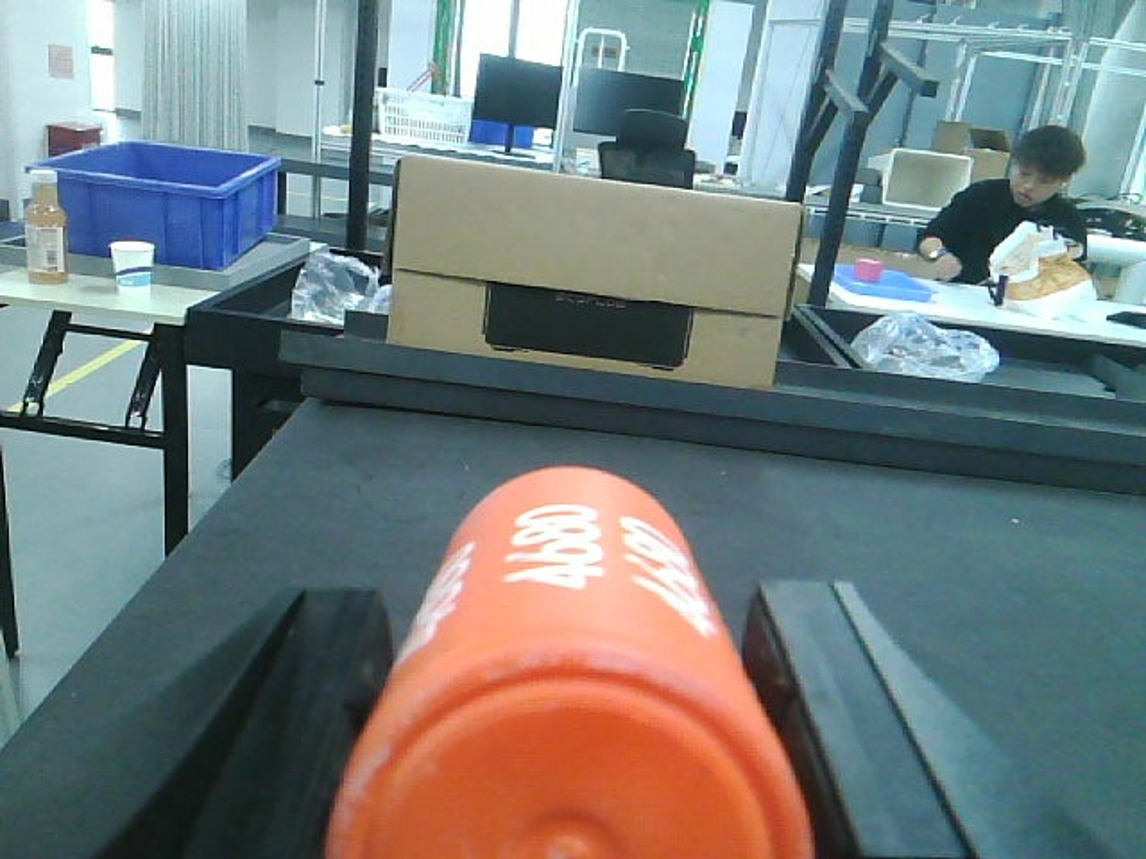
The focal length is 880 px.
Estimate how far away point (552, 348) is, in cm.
102.7
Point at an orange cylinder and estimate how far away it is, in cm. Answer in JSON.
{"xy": [566, 714], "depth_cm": 8.4}
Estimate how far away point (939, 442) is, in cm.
103.2
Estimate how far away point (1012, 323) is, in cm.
203.4
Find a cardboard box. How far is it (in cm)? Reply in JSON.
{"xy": [520, 263], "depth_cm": 99.6}
